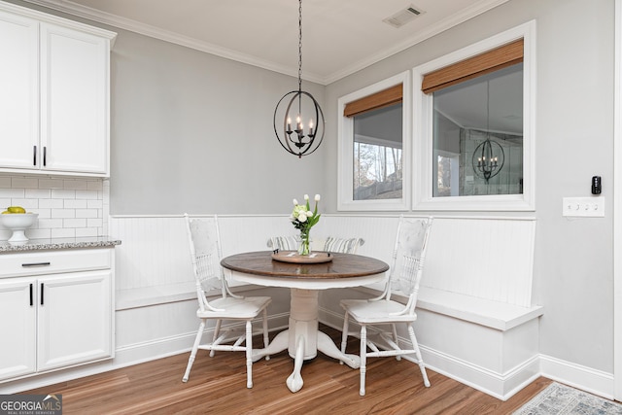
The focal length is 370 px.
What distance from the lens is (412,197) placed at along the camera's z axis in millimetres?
3438

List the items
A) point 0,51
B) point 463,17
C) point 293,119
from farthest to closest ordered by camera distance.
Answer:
point 293,119 → point 463,17 → point 0,51

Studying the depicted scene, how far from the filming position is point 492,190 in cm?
293

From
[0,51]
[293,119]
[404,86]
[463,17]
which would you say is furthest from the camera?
[293,119]

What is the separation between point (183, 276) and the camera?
338cm

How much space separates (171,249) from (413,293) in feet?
7.10

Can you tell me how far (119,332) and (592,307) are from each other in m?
3.19

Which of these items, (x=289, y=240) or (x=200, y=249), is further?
(x=289, y=240)

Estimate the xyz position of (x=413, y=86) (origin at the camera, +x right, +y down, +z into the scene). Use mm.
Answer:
(959, -1127, 3434)

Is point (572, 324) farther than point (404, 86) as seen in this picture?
No

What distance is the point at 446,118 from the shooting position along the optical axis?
10.9ft

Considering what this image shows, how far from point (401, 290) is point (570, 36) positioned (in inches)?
79.9

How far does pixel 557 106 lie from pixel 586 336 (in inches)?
59.4

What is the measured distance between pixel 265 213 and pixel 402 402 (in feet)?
7.78

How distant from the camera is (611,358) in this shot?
2.22 meters

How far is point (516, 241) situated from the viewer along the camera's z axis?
2631 mm

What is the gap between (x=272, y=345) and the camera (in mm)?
2721

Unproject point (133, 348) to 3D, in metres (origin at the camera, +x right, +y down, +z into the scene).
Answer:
(-1.31, 1.04, 2.72)

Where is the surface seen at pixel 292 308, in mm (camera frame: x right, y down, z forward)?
(-137, 729, 2648)

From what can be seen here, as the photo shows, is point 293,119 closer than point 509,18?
No

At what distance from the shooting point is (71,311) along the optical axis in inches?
95.1

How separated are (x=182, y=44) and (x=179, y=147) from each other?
96cm

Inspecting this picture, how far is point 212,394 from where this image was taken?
2270 millimetres
